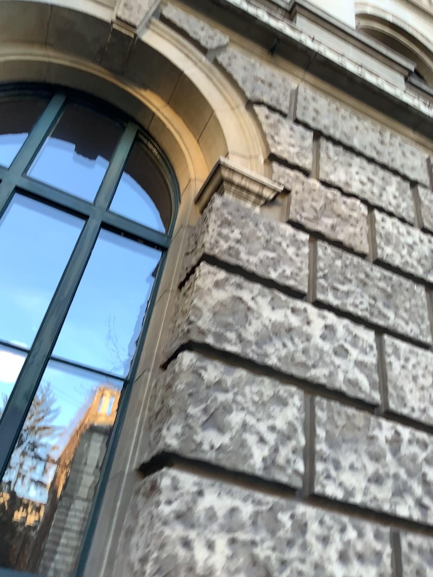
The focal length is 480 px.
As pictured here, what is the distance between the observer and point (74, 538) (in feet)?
7.02

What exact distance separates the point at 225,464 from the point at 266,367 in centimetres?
51

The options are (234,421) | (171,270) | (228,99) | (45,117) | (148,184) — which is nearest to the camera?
(234,421)

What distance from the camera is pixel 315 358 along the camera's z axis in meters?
2.40

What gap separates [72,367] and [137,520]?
929 mm

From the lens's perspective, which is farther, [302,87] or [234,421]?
[302,87]

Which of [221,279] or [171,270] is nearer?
[221,279]

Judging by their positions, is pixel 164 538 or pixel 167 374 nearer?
pixel 164 538

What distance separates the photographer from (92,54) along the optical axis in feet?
11.0

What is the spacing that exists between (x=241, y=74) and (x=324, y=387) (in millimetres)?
2372

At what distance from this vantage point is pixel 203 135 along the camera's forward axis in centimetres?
338

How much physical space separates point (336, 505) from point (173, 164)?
8.14 feet

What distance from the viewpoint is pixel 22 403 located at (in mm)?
2283

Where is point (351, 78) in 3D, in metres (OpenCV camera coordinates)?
(1.14, -1.70, 3.99)

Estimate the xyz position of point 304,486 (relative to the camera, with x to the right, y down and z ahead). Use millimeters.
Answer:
(375, 864, 2025)

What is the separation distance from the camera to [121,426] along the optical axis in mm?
2486

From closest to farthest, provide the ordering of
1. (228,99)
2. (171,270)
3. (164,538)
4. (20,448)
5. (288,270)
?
(164,538), (20,448), (288,270), (171,270), (228,99)

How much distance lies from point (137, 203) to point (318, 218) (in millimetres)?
2360

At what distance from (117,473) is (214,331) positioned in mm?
797

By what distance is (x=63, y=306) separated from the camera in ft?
8.54

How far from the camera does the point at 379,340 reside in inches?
104

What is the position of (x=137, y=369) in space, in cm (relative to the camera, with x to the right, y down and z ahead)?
(-42, 47, 259)

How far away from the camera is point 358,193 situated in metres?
3.32
